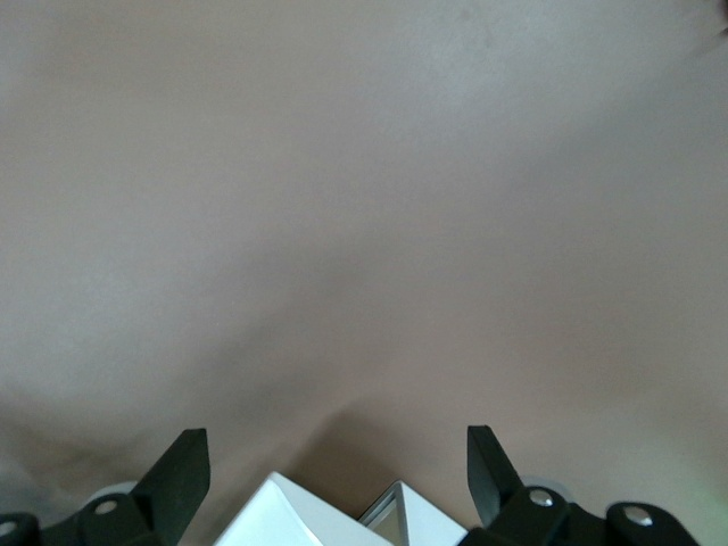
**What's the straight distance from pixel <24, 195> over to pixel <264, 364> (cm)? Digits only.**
29.2

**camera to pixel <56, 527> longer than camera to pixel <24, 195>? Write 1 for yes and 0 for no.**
0

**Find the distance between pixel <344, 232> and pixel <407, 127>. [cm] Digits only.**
11.8

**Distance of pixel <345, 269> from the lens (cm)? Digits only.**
45.2

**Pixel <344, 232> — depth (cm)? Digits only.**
44.3

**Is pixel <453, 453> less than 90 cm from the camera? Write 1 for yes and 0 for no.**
1

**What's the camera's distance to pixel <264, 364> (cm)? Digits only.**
47.6

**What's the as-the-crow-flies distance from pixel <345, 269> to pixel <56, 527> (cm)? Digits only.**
35.7

